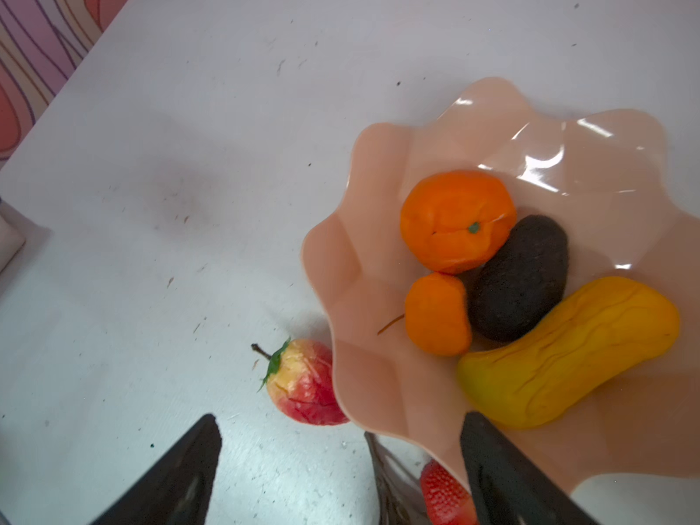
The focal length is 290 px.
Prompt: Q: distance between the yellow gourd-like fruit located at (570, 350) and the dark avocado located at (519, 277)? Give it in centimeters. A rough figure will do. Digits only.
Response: 5

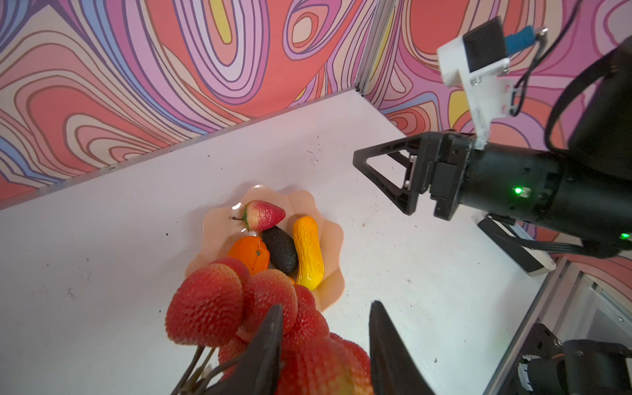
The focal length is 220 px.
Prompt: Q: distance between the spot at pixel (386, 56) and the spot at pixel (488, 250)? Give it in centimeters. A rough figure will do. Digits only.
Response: 60

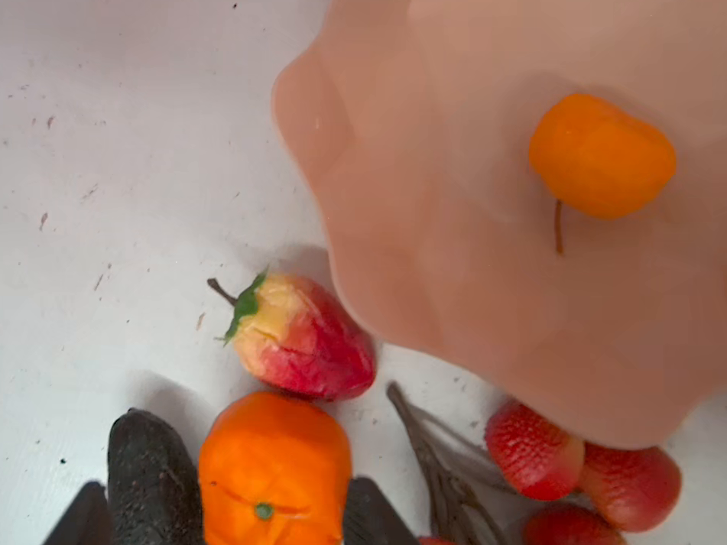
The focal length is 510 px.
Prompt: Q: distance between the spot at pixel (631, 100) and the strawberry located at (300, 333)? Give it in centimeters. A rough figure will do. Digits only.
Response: 20

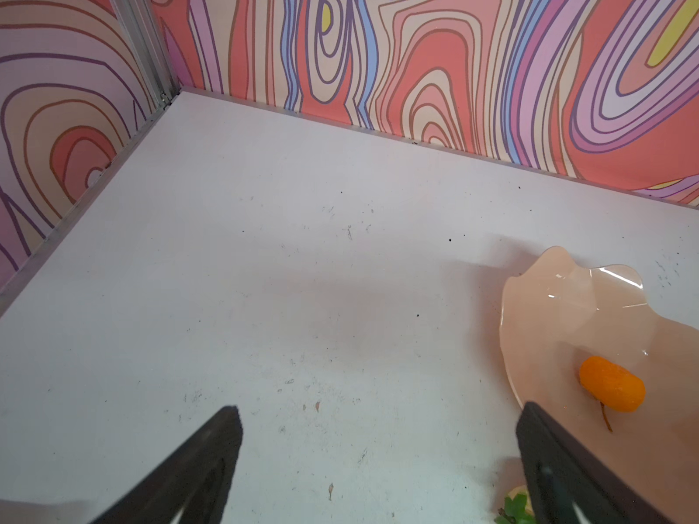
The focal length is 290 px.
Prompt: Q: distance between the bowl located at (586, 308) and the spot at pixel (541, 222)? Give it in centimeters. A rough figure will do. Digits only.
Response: 15

